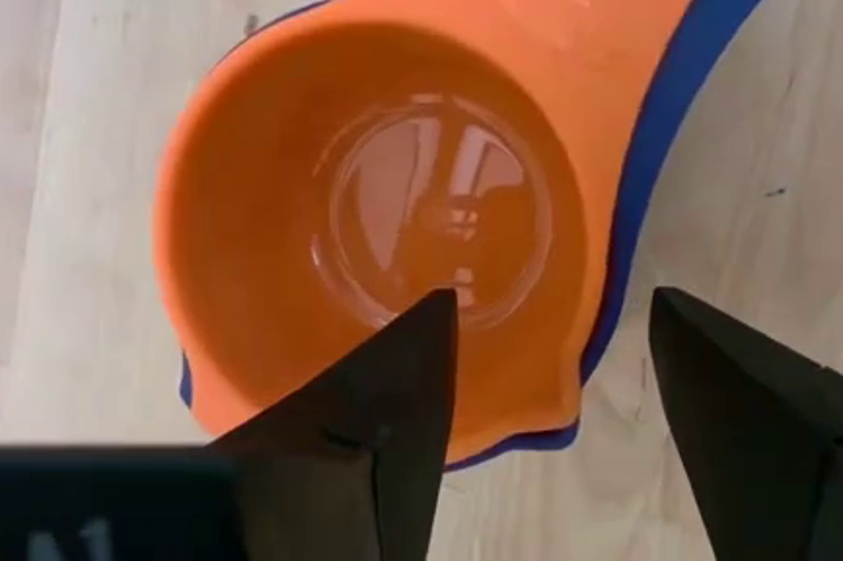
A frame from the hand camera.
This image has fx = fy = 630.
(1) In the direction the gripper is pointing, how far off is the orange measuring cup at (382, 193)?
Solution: The orange measuring cup at (382, 193) is 29 millimetres ahead.
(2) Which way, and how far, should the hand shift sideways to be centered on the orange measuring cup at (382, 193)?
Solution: Probably 35 millimetres to the left.
